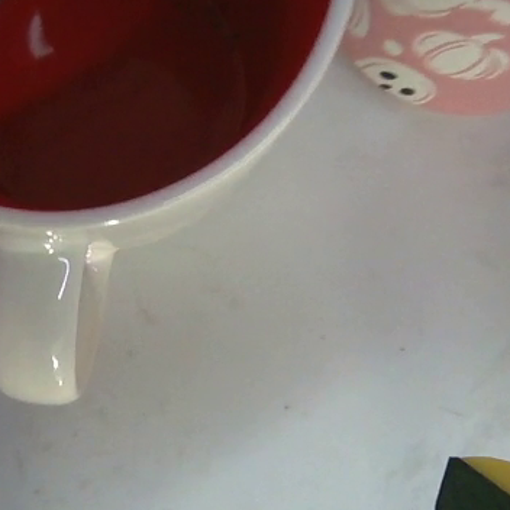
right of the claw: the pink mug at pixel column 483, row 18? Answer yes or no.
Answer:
yes
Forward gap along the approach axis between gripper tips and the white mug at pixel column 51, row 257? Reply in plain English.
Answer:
Only counting the approach direction, the white mug at pixel column 51, row 257 is forward of the fingertip plane by 0.010 m.
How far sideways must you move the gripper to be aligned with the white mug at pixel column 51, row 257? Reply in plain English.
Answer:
The TCP must translate sideways to align with the white mug at pixel column 51, row 257, by 0.021 m left.
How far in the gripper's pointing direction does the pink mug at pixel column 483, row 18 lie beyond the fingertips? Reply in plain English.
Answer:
For the fingertips to be even with the pink mug at pixel column 483, row 18, the arm must advance 0.050 m.
